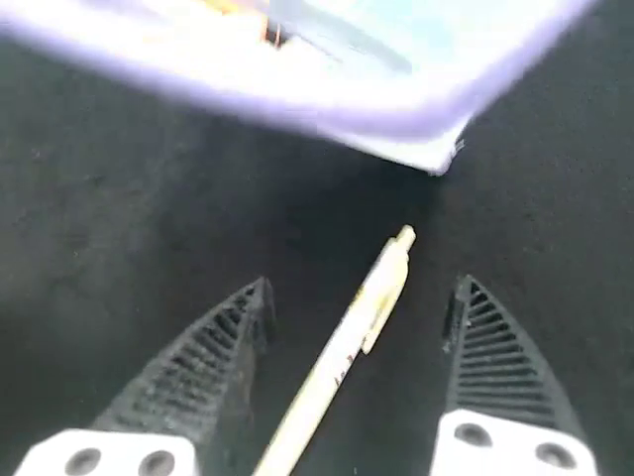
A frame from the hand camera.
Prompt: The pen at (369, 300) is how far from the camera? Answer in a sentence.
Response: It's about 20.0 cm away.

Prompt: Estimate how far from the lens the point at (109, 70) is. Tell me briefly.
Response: Estimated at 25.8 cm.

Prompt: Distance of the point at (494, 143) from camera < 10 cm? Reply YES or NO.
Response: NO.

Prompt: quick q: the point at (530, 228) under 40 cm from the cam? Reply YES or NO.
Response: YES.

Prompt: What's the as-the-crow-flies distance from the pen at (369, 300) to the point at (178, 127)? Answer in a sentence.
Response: It comes to 13.8 cm.

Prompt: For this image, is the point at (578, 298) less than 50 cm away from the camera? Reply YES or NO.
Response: YES.

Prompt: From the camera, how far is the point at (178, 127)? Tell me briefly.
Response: Estimated at 24.3 cm.

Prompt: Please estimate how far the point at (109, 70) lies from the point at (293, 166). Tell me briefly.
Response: Best guess: 12.2 cm.

